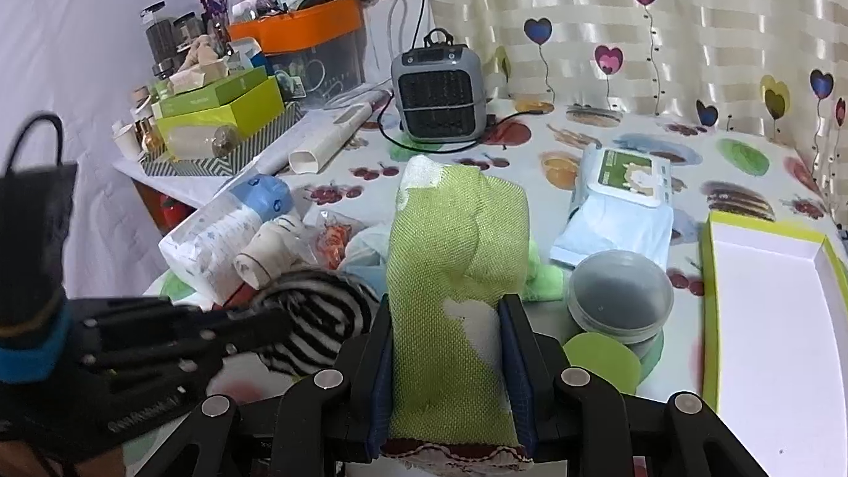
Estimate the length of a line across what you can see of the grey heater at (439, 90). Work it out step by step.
True size ≈ 11.5 cm
Endpoints: (396, 99), (483, 83)
Size in pixels = sqrt((483 - 396)^2 + (99 - 83)^2) = 88 px
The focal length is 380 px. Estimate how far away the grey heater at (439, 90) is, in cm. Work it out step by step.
Depth = focal length * true size / size in pixels = 380 * 11.5 / 88 = 49.7 cm
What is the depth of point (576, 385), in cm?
7.3
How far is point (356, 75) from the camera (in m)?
0.82
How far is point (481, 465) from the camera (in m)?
0.10
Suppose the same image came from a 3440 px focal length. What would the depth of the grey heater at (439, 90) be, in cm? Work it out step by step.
Depth = focal length * true size / size in pixels = 3440 * 11.5 / 88 = 449.5 cm
